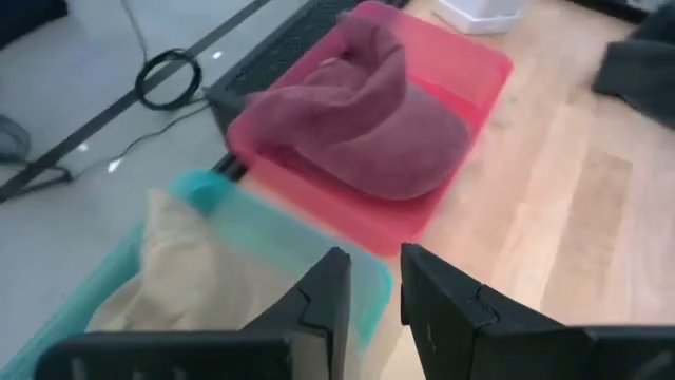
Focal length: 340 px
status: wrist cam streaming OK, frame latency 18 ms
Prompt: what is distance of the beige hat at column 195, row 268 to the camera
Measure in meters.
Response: 0.229 metres

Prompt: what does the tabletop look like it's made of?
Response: Light-coloured wood

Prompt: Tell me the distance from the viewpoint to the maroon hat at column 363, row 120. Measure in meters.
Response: 0.294 metres

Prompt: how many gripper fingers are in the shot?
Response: Two

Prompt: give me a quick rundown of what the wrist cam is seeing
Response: A reddish-pink tray holding a maroon fabric item sits near a teal tray with a beige fabric item in it. Black gripper fingers are at the bottom, and there's a dark fabric item at the right edge. A pale glossy floor with some black cable shows at the upper left.

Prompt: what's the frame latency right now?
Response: The frame latency is 18 ms.

